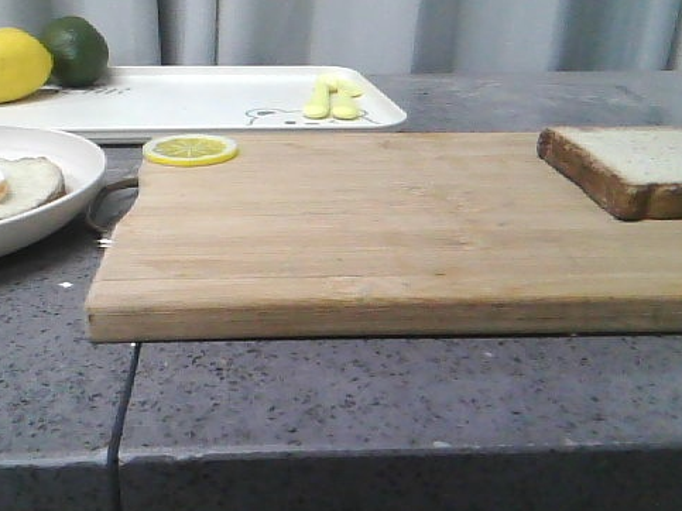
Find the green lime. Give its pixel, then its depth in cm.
(78, 47), 65.6 cm
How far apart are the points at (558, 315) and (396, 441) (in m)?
0.093
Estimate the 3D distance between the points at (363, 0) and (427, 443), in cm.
69.0
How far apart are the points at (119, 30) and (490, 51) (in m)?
0.443
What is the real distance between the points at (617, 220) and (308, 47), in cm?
58.5
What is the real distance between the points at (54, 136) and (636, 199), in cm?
32.1
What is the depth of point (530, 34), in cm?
80.8
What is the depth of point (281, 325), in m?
0.259
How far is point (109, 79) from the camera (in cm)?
72.6
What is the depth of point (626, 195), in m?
0.321
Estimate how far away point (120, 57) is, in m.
0.775
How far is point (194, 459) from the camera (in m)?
0.206
